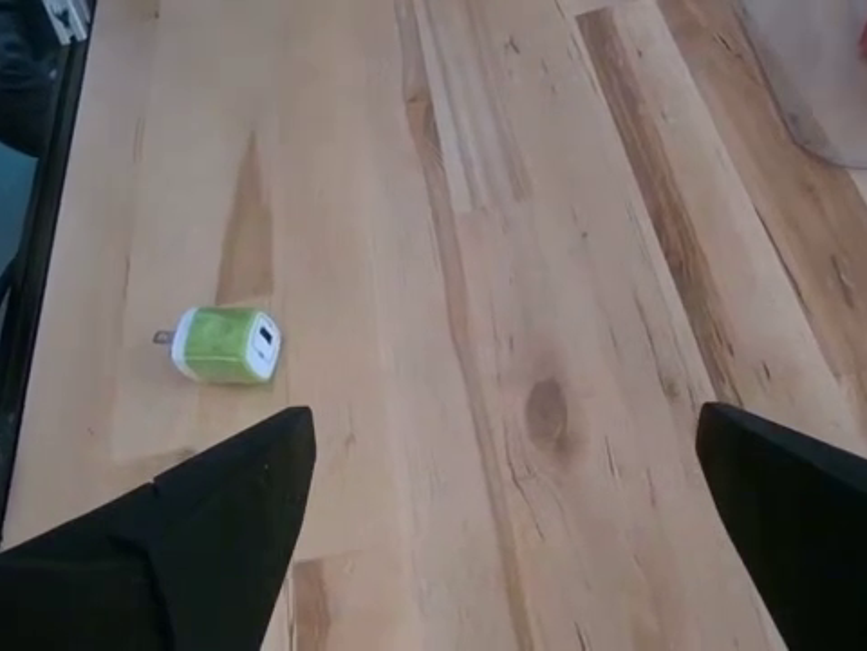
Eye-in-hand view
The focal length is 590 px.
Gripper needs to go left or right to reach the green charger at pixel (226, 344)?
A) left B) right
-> A) left
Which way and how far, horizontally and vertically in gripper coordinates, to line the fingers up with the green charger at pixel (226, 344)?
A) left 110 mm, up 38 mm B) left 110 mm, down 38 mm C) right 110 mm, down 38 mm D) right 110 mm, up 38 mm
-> B) left 110 mm, down 38 mm
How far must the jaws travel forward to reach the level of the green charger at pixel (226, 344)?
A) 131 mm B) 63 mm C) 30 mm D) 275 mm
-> A) 131 mm
